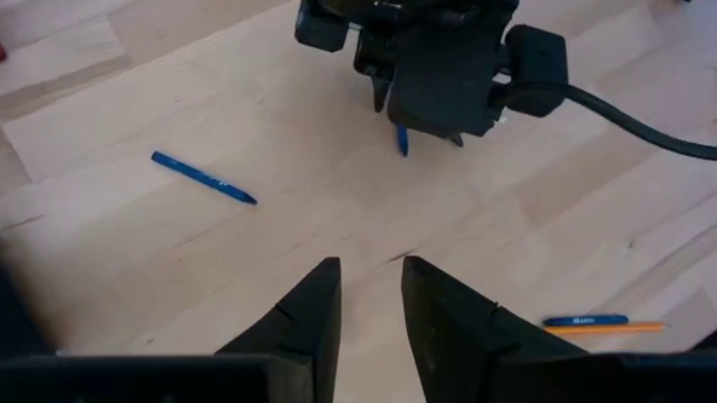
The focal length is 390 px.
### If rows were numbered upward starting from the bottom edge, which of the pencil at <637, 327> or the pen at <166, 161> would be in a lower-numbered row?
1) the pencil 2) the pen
1)

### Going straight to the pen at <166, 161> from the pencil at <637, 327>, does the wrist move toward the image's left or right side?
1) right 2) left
2)

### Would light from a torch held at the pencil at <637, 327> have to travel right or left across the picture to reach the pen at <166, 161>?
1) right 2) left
2)

